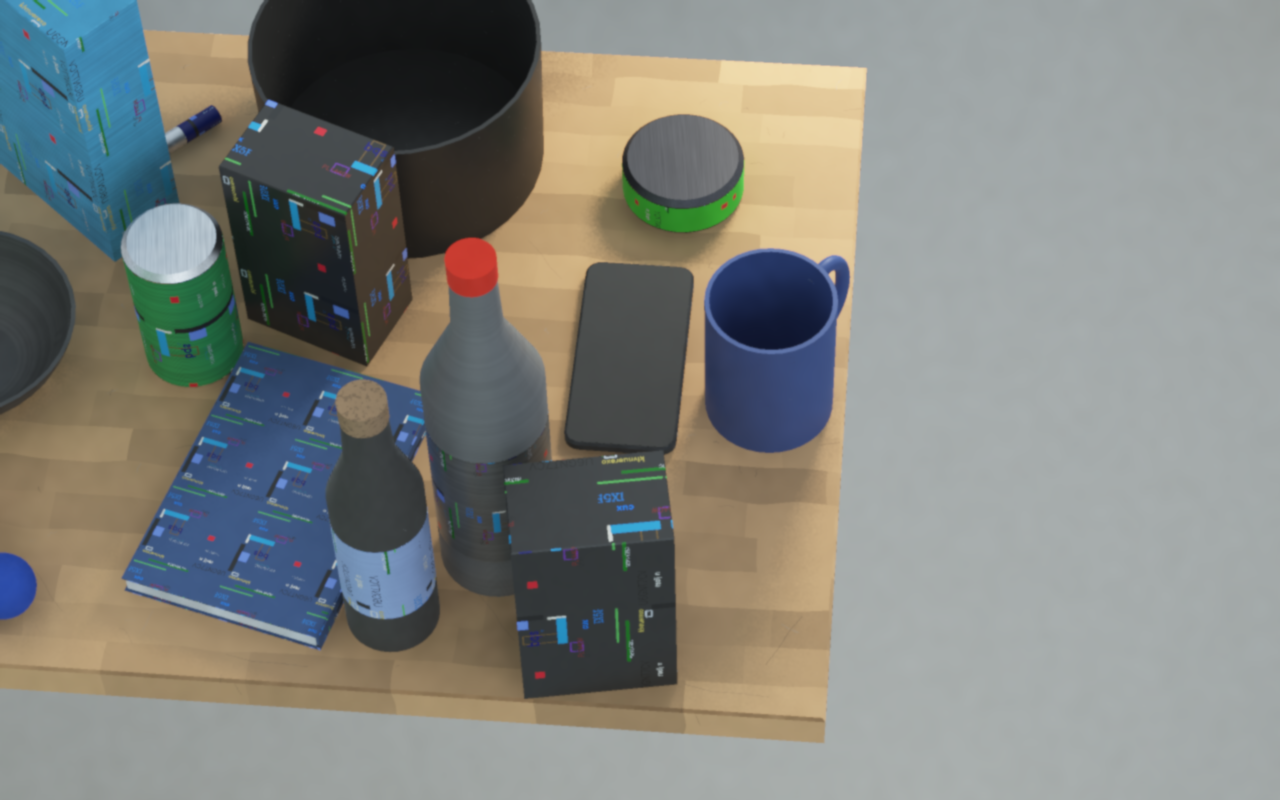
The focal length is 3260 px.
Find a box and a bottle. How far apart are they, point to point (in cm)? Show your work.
Box: pixel (317, 231), depth ≈ 209.4 cm
Bottle: pixel (480, 420), depth ≈ 193.3 cm
Offset in the image plane ≈ 16.5 cm
Depth offset = 209.4 − 193.3 = 16.1 cm
Straight-line distance = √(offset in the image plane² + depth offset²) = √(16.5² + 16.1²) = 23.1 cm
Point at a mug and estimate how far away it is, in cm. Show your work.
Position in the image: (772, 318)
Edges: (758, 451), (781, 249)
Apparent size = √((781 − 758)² + (451 − 249)²) = 203 px
Physical size ≈ 13.5 cm
Distance = focal length × physical size ÷ apparent size = 3260 × 13.5 ÷ 203 = 216.8 cm
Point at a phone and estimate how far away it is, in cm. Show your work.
Position in the image: (629, 358)
Edges: (575, 352), (684, 364)
Apparent size = √((684 − 575)² + (364 − 352)²) = 110 px
Physical size ≈ 7.3 cm
Distance = focal length × physical size ÷ apparent size = 3260 × 7.3 ÷ 110 = 216.3 cm
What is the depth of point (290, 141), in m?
2.100
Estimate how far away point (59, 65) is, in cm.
209.8
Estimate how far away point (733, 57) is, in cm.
352.1
